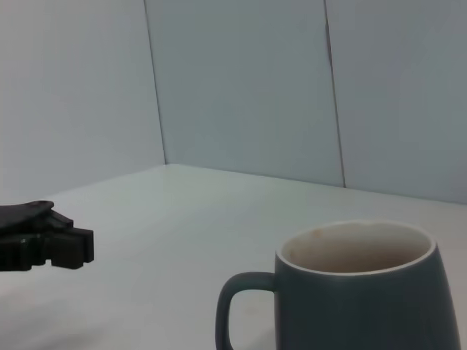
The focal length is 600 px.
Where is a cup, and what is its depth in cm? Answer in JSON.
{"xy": [360, 286], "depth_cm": 28.3}
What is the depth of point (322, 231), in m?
0.346
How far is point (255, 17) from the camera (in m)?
0.812
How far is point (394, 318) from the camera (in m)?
0.283
